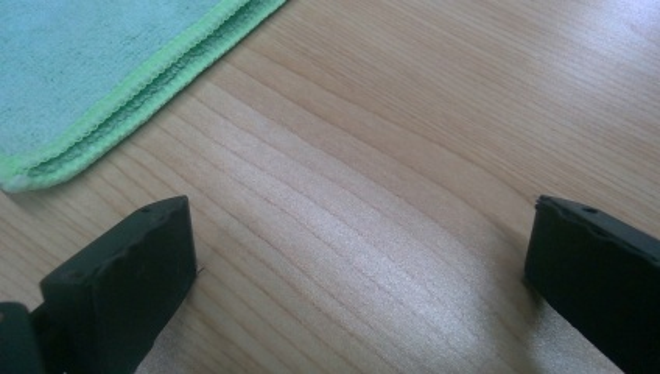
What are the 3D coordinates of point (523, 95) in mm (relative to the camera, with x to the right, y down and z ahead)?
(71, -34, 122)

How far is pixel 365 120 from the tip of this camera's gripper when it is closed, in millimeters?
32

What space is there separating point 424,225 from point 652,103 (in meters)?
0.099

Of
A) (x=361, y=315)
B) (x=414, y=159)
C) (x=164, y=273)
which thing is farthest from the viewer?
(x=414, y=159)

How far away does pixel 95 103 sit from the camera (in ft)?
0.383

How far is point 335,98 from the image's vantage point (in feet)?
0.399

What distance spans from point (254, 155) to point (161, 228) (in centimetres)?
4.8

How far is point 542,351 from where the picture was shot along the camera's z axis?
0.284 feet

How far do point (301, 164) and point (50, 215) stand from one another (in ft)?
0.258

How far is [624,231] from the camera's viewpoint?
65 millimetres

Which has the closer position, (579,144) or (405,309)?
(405,309)

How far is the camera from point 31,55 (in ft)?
0.413

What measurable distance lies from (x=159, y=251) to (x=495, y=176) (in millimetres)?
98

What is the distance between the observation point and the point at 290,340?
8.8 centimetres

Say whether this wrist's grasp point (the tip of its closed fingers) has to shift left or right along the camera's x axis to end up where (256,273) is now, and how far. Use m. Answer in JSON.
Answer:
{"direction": "left", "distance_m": 0.030}

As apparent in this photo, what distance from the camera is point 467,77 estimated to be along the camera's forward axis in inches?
4.96

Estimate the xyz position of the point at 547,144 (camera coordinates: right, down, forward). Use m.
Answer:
(0.074, -0.015, 0.114)

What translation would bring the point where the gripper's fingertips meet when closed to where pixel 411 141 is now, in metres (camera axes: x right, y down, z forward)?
(0.019, -0.024, 0.002)

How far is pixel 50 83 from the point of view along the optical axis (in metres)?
0.121

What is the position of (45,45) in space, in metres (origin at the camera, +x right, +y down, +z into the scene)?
(-0.108, -0.054, 0.128)

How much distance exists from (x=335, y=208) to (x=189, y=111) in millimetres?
63

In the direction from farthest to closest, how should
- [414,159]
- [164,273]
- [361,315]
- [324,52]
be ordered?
[324,52]
[414,159]
[361,315]
[164,273]

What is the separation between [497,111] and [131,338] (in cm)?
12.5

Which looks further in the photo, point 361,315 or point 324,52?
point 324,52

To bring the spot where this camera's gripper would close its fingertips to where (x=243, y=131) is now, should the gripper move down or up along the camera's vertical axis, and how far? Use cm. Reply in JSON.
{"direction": "up", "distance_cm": 2.8}

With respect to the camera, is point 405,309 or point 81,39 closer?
point 405,309

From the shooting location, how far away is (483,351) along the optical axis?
3.41 inches
